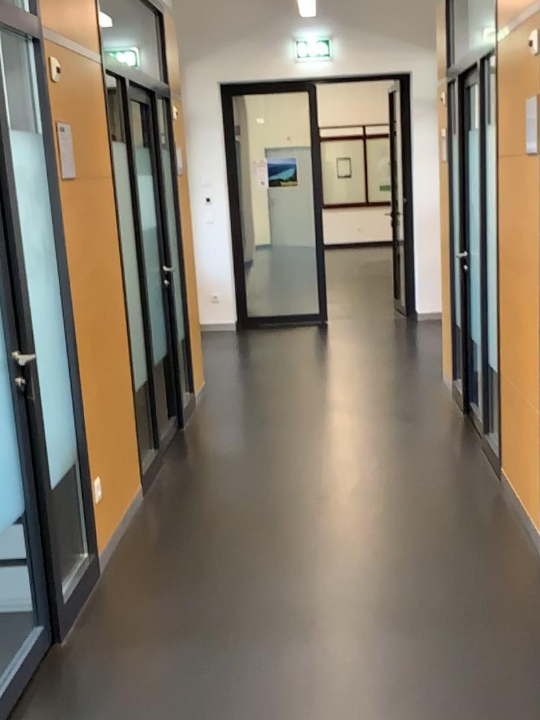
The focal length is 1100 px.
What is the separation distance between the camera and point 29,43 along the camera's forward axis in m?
4.01

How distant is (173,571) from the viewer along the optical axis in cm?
440

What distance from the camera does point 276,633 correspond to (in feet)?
12.2

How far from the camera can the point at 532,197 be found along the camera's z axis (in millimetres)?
4322

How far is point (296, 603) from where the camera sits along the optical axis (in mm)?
3978

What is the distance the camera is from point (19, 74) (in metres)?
3.98

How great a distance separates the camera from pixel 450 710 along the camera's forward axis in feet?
10.2

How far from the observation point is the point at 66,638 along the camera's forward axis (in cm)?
379

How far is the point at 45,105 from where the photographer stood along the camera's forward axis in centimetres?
412
